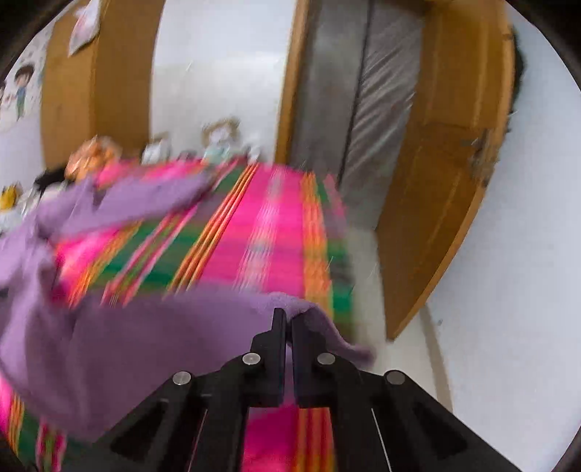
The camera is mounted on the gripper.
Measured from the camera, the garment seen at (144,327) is 0.16 metres away.
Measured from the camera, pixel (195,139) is 1.32 metres away.
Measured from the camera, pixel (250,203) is 0.39 metres away.
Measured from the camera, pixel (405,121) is 1.32 metres away.
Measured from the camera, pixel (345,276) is 0.26 metres away.
